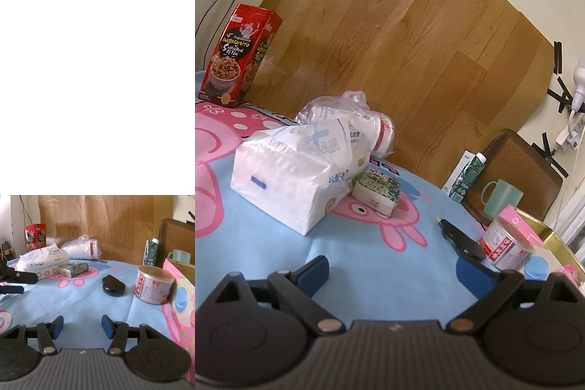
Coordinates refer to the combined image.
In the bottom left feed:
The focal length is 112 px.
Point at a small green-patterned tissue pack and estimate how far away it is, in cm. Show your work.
Pixel: (73, 268)
Opposite edges: (58, 272), (88, 266)
Size in pixels = √((88 − 58)² + (272 − 266)²) = 31 px
Actual size ≈ 9.1 cm
Depth = focal length × actual size ÷ size in pixels = 112 × 9.1 ÷ 31 = 32.9 cm
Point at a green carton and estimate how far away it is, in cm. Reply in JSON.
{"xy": [151, 252], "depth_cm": 34.4}
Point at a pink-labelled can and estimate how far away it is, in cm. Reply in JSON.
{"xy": [153, 288], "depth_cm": 17.4}
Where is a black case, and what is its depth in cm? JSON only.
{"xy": [113, 286], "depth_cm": 22.6}
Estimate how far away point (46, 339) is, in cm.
6.6
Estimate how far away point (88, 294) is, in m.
0.225
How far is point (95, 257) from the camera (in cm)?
43.5
